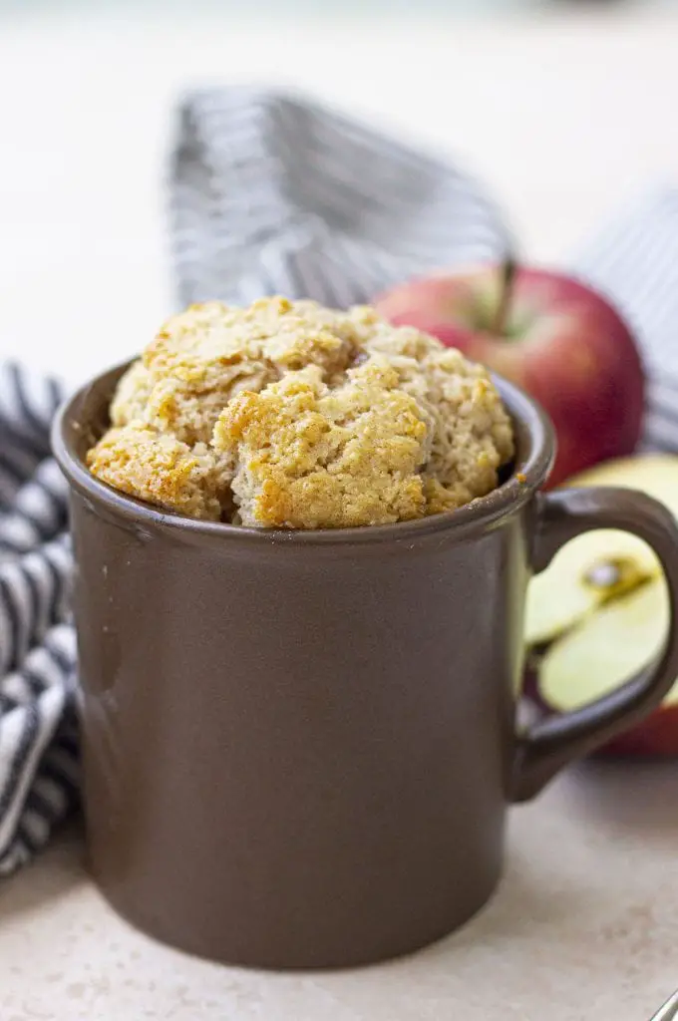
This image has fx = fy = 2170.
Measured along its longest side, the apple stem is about 2cm.
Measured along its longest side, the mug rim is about 8cm.
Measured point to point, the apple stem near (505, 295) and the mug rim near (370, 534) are 17cm apart.
